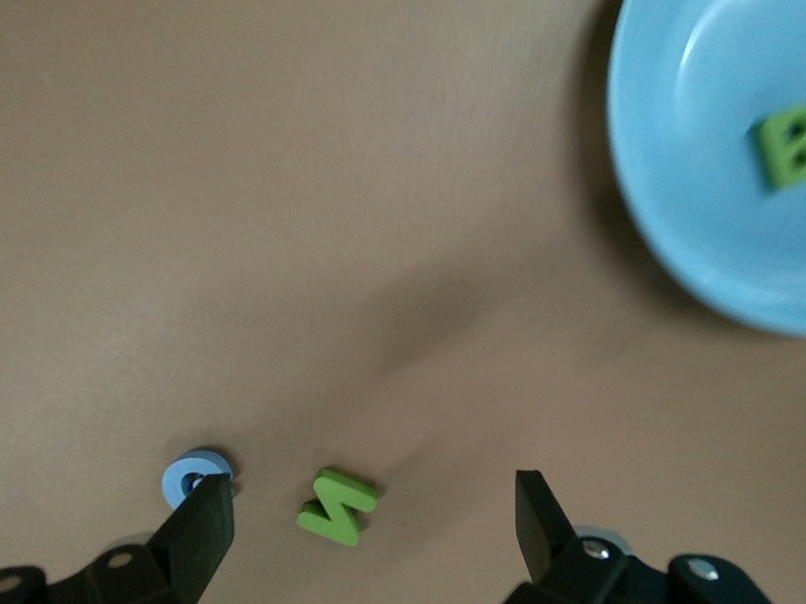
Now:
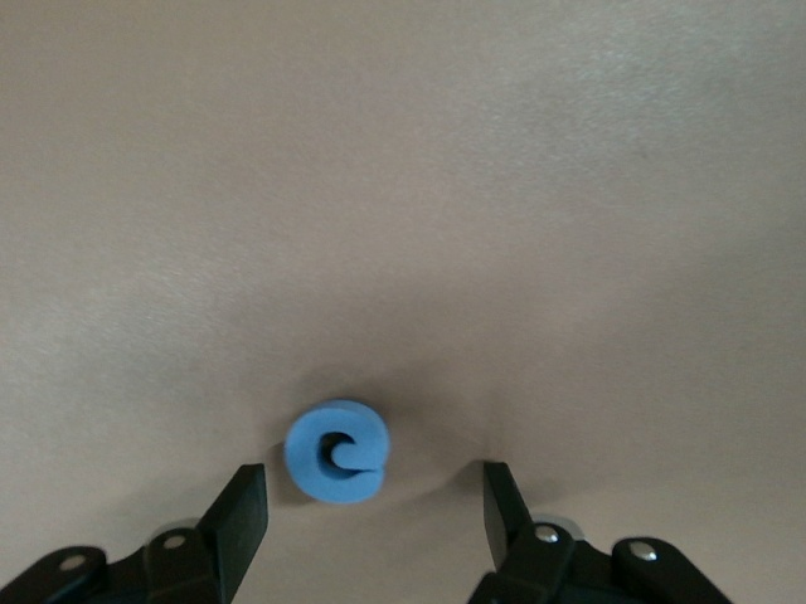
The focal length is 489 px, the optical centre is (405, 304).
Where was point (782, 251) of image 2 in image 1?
[445, 308]
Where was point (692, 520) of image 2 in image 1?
[436, 483]
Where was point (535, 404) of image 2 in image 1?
[318, 430]
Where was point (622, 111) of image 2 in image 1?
[324, 242]
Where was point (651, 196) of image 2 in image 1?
[356, 290]
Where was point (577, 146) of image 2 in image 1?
[301, 268]
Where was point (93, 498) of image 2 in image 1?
[47, 547]
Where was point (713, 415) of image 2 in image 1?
[431, 416]
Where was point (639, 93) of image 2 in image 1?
[331, 229]
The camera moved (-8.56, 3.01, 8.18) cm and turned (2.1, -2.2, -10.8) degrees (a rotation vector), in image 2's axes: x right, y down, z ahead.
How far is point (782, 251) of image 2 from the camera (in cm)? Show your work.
In image 1: (445, 308)
Lens distortion: small
Without the rotation = (445, 308) rotated by (-2.1, 2.2, 10.8) degrees = (461, 335)
Shift in x = 461 - 782 = -321 px
Pixels from centre = 461 - 405 = 56 px
Depth = (focal length × move right - pixels from centre × move ahead) / shift = (489 × (-8.56) - 56 × 8.18) / (-321) = (-4185.84 - 458.08) / (-321) = -4643.92 / (-321) = 14.5 cm
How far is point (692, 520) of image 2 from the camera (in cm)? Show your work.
In image 1: (436, 483)
Lens distortion: small
Without the rotation = (436, 483) rotated by (-2.1, 2.2, 10.8) degrees = (419, 508)
Shift in x = 419 - 692 = -273 px
Pixels from centre = 419 - 405 = 14 px
Depth = (focal length × move right - pixels from centre × move ahead) / shift = (489 × (-8.56) - 14 × 8.18) / (-273) = (-4185.84 - 114.52) / (-273) = -4300.36 / (-273) = 15.8 cm
